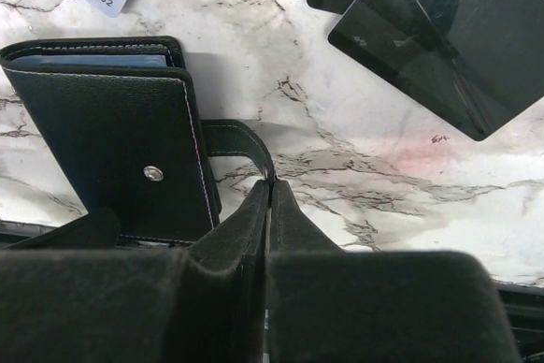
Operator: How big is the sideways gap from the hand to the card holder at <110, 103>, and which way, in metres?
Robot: 0.063 m left
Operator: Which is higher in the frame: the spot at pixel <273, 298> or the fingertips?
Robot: the fingertips
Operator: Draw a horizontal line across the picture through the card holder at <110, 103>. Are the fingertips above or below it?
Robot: below
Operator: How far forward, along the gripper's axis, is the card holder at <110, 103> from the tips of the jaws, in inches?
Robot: 0.9 in
